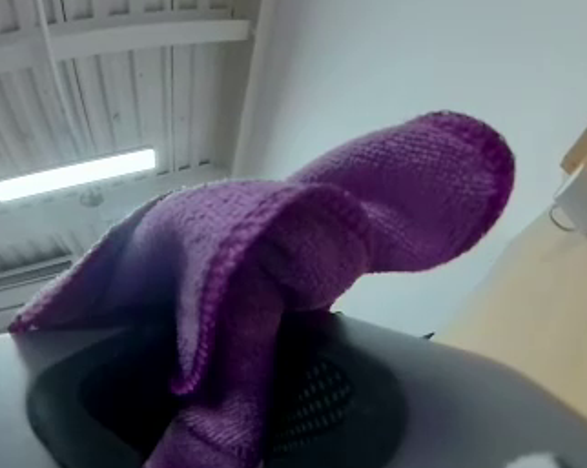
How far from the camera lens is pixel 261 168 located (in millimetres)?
2221

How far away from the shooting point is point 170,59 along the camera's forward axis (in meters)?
1.543

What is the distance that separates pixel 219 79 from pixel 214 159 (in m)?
0.930

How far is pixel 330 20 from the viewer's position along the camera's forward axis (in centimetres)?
112.9

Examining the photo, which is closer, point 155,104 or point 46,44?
point 46,44

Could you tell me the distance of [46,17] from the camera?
0.838 m

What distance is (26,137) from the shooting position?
4.421 ft

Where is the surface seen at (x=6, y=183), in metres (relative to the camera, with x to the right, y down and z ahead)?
(-1.663, -0.204, 1.077)

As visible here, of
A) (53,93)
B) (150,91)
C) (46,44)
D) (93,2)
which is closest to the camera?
(46,44)

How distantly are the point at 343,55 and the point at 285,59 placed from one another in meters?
0.473

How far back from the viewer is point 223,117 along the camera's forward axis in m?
2.195

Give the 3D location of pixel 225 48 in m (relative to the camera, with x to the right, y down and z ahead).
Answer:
(-0.465, -1.370, 1.707)

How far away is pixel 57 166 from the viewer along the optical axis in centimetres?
122.9

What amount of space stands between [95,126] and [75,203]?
89.1 cm

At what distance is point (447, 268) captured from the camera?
1.275 metres

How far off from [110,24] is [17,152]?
129.0 centimetres

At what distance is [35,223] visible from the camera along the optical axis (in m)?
1.876

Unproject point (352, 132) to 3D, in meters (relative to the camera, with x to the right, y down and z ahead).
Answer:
(0.319, -0.510, 1.378)

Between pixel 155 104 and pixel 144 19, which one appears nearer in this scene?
pixel 144 19

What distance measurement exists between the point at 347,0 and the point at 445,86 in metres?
0.607

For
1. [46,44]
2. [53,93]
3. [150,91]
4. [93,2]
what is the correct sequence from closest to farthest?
[46,44] < [93,2] < [53,93] < [150,91]

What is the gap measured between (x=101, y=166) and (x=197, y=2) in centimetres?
126.0

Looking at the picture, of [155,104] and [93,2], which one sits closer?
[93,2]
